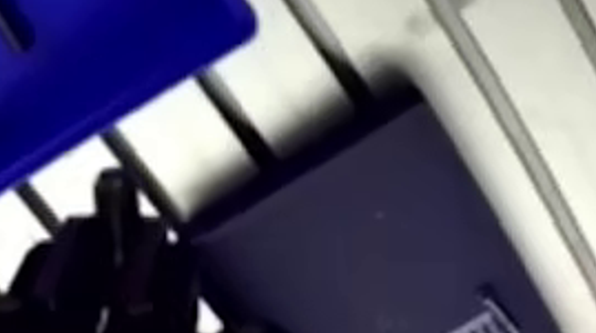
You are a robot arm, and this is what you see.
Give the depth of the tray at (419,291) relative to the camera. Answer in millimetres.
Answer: Around 390 mm.
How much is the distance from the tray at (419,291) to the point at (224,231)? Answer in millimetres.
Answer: Roughly 98 mm.
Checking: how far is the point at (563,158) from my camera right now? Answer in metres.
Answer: That's 0.376 m.
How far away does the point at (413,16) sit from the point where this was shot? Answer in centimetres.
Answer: Approximately 35.1 cm.
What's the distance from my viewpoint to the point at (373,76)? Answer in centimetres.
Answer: I'd estimate 36.0 cm.
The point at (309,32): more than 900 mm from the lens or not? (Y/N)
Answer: N
